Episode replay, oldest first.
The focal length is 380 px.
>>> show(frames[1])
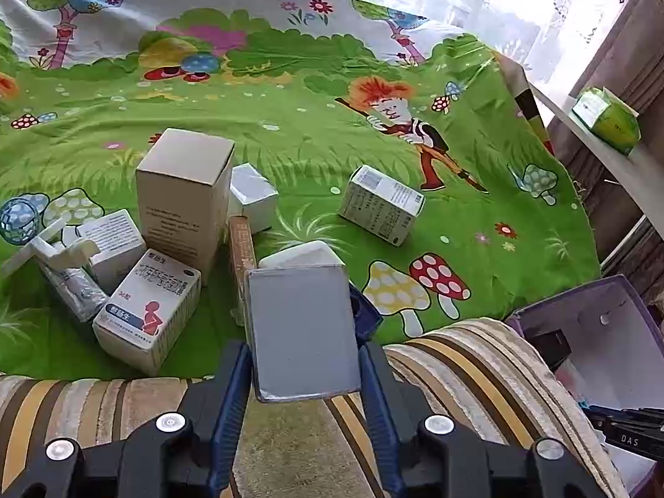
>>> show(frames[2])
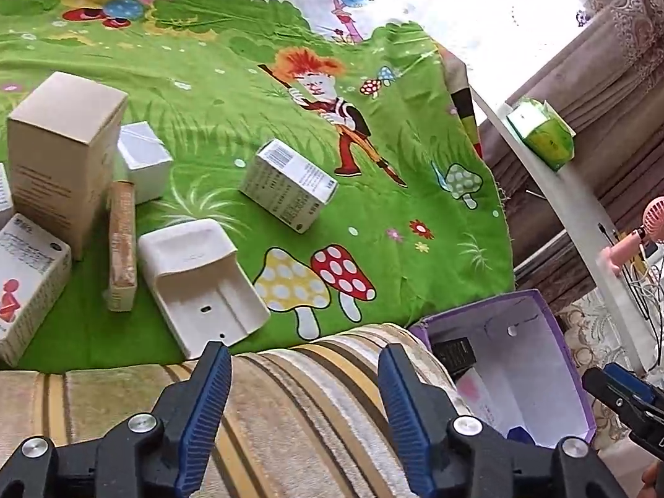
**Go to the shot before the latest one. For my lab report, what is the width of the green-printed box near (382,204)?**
3 inches

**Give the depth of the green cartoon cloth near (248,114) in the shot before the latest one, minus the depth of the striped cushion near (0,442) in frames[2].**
14 inches

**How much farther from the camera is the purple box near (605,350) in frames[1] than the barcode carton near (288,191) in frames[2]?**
6 inches

